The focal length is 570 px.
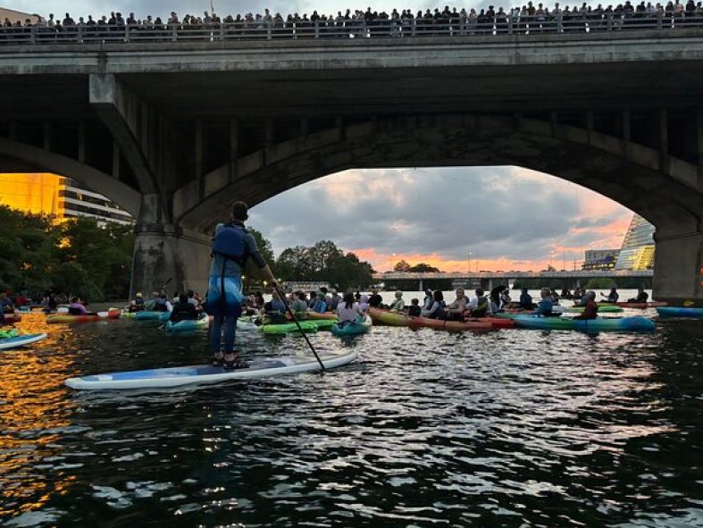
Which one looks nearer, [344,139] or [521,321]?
[521,321]

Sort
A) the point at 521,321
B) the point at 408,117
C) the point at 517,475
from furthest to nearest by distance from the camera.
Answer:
the point at 408,117 > the point at 521,321 > the point at 517,475

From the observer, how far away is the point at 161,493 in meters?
4.49

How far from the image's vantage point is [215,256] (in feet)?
29.5

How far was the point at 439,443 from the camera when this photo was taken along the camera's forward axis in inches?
231

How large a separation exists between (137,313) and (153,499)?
25.8 metres

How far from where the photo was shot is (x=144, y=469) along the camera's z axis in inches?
200

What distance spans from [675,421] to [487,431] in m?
2.35

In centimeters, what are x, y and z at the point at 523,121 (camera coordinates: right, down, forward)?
(888, -740, 2947)

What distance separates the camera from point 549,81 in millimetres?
26297

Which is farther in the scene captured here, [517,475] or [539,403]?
[539,403]

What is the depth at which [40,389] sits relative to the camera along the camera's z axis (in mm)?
8756

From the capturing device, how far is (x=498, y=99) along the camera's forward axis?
2845 centimetres

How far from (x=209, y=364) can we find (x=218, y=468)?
507 cm

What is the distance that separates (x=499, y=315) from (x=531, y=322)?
10.5 feet

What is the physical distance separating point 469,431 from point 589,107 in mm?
28160

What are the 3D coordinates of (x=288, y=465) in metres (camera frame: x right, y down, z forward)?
(-0.57, 1.84, 5.18)

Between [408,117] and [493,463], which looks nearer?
[493,463]

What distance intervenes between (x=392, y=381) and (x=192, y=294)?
22.3 metres

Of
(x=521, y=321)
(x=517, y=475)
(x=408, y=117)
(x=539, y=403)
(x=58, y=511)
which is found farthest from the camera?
(x=408, y=117)

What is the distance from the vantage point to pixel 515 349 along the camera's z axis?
46.4 ft

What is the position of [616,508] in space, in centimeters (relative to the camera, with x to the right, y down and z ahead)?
(195, 180, 419)

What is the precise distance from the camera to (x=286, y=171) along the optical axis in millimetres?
33612
